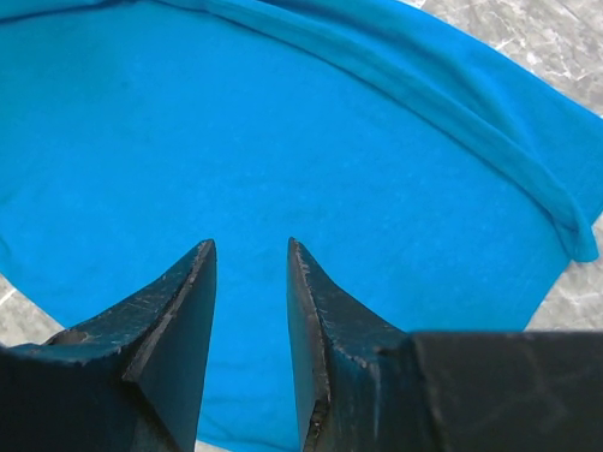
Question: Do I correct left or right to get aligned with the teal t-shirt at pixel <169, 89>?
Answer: left

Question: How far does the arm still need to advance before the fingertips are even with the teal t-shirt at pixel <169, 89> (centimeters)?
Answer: 21.1

